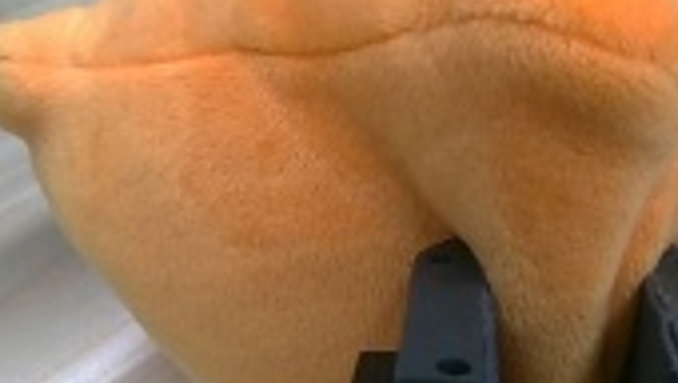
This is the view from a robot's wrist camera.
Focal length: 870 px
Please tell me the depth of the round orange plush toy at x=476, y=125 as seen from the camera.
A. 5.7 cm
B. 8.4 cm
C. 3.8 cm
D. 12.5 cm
B. 8.4 cm

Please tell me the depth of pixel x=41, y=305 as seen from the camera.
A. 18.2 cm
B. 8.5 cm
A. 18.2 cm

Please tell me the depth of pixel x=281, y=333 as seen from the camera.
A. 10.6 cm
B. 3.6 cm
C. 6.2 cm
A. 10.6 cm

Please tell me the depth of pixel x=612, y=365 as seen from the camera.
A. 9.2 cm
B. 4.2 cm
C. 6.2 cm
A. 9.2 cm

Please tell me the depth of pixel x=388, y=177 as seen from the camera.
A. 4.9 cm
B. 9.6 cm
B. 9.6 cm

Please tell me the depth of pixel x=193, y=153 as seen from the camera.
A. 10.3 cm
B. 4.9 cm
A. 10.3 cm

